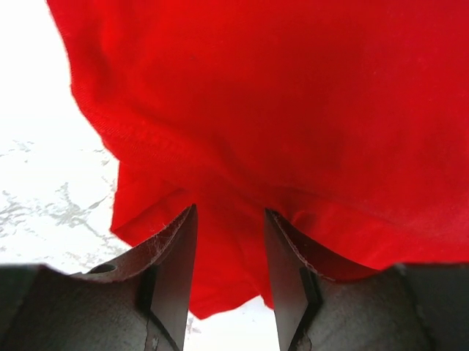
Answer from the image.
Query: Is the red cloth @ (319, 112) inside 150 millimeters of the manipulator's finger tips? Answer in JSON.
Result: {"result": true}
